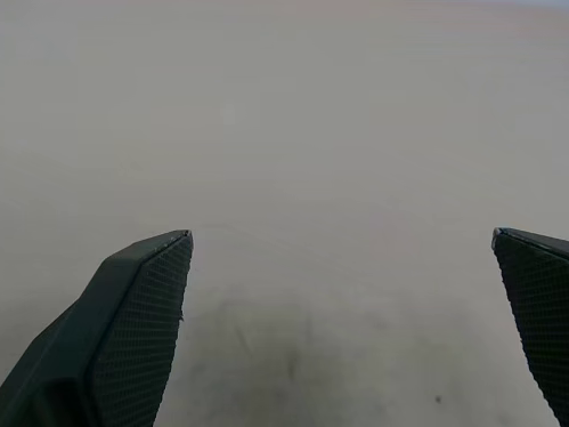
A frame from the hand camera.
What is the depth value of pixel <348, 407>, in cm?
12.7 centimeters.
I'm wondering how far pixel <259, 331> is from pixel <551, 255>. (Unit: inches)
3.4 inches.
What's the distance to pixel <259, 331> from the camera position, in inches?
5.5 inches.
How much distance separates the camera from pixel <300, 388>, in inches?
5.1 inches.
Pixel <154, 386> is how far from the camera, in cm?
8.0 centimeters.
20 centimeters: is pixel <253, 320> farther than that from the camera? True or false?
False.
